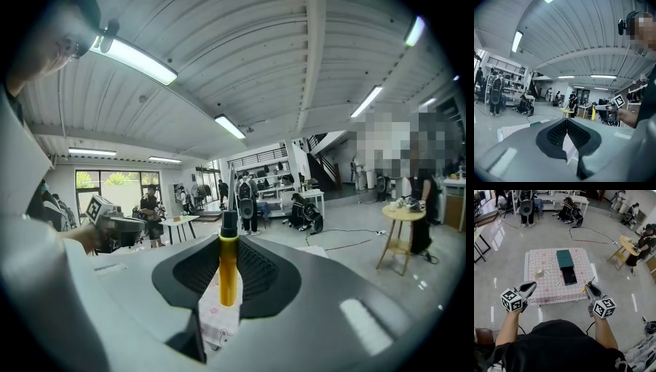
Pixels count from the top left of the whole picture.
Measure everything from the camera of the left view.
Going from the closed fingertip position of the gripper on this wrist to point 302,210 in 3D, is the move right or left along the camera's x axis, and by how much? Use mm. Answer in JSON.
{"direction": "right", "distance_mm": 1576}

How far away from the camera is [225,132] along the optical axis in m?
3.034

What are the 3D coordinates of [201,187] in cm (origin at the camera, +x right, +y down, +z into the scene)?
(-139.6, 18.6, 539.9)

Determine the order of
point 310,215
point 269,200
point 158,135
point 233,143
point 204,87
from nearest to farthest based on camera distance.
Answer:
point 204,87
point 310,215
point 158,135
point 269,200
point 233,143

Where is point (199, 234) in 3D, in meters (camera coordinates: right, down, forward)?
(-0.966, 1.577, 3.212)

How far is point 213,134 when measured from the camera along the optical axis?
305.4 cm

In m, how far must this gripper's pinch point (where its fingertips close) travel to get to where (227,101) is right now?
2.308

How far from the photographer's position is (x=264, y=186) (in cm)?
347.2

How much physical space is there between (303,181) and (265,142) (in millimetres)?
2078

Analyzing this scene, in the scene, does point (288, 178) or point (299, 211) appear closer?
point (299, 211)

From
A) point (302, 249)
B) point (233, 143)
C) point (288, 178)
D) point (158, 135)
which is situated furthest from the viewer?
point (233, 143)

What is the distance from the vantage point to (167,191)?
15.876ft

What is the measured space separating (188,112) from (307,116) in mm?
3011

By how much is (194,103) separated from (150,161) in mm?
4221

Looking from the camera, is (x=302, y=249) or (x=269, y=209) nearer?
(x=302, y=249)

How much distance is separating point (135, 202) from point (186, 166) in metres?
2.881

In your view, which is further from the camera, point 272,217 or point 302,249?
point 272,217

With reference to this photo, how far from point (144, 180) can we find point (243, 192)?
15.443ft

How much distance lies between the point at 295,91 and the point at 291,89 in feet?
0.377

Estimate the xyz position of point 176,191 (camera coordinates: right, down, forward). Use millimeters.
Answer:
(-2581, 357, 5021)

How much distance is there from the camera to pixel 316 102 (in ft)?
5.886

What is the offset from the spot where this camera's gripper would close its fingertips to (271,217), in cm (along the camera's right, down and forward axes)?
(139.7, 108.3, 340.7)

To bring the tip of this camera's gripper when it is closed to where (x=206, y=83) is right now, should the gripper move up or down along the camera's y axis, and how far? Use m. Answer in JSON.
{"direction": "up", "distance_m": 1.564}

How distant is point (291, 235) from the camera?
2161mm

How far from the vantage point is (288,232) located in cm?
232.7

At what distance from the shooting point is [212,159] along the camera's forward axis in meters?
4.747

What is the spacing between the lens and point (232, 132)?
2338 millimetres
